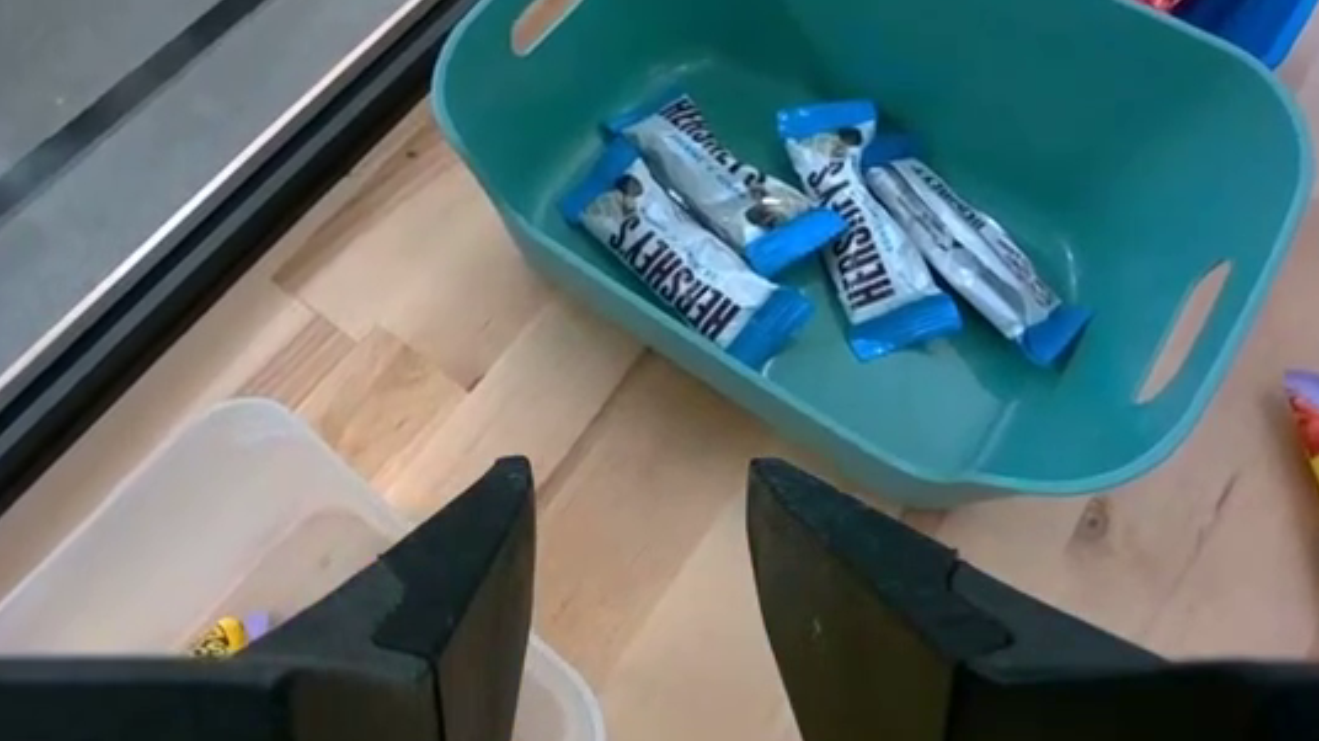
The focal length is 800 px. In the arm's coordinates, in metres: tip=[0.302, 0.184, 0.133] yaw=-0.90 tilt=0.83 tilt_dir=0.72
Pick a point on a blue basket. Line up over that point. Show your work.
Blue basket: at (1256, 13)
Spot straight below the gripper: (634, 636)
Gap right in the image ≈ 0.219 m
Gap up in the image ≈ 0.190 m
Image right, in the arm's axes = (cos(yaw), sin(yaw)) = (cos(-0.90), sin(-0.90)) = (0.622, -0.783)
Image up, in the arm's axes = (-sin(yaw), cos(yaw)) = (0.783, 0.622)
Move = gap right × image right + gap up × image up = 0.219 × (0.622, -0.783) + 0.190 × (0.783, 0.622) = (0.285, -0.053) m
Target = tip + move = (0.302, 0.184) + (0.285, -0.053) = (0.587, 0.131) m
Distance to move = √(0.285² + (-0.053)²) = 0.290 m
Lined up to begin with (within 0.02 m)? 0.290 ≥ 0.02, so no
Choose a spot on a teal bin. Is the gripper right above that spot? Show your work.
Teal bin: at (1101, 124)
Spot straight below the gripper: (634, 636)
Gap right in the image ≈ 0.146 m
Gap up in the image ≈ 0.136 m
Image right, in the arm's axes = (cos(yaw), sin(yaw)) = (cos(-0.90), sin(-0.90)) = (0.622, -0.783)
Image up, in the arm's axes = (-sin(yaw), cos(yaw)) = (0.783, 0.622)
Move = gap right × image right + gap up × image up = 0.146 × (0.622, -0.783) + 0.136 × (0.783, 0.622) = (0.197, -0.030) m
Target = tip + move = (0.302, 0.184) + (0.197, -0.030) = (0.499, 0.154) m
Distance to move = √(0.197² + (-0.030)²) = 0.199 m
Lined up (within 0.02 m)? 0.199 ≥ 0.02, so no
